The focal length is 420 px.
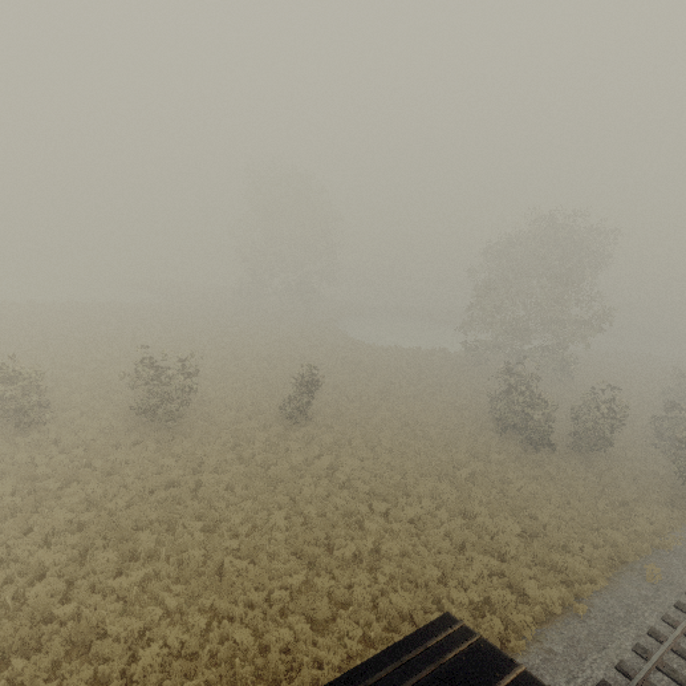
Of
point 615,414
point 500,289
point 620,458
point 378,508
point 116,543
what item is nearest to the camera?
point 116,543

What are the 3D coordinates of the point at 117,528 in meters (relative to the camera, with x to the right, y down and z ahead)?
(-7.07, 5.84, 12.86)

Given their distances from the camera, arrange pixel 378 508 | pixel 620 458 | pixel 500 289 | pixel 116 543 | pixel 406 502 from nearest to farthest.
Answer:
pixel 116 543 → pixel 378 508 → pixel 406 502 → pixel 620 458 → pixel 500 289

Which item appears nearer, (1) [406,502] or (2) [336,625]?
(2) [336,625]

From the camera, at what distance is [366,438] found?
22.1 metres

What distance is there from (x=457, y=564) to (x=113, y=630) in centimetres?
1017

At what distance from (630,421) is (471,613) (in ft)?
88.9

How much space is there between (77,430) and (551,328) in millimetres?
34526

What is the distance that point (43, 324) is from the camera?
107 feet

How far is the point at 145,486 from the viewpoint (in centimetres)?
1548

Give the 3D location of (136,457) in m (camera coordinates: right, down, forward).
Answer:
(-8.53, 4.74, 17.06)

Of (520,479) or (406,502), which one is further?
(520,479)

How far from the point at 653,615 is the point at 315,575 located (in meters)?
10.1

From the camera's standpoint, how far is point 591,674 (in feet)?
33.4

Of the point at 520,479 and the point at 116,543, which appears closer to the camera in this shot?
the point at 116,543

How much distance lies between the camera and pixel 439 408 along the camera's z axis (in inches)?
1116

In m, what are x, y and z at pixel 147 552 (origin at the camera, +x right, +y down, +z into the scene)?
(-5.90, 6.36, 12.41)

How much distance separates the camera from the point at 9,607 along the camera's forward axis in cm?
1012

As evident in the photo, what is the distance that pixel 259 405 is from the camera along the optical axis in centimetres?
2413

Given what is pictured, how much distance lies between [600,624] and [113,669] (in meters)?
12.8
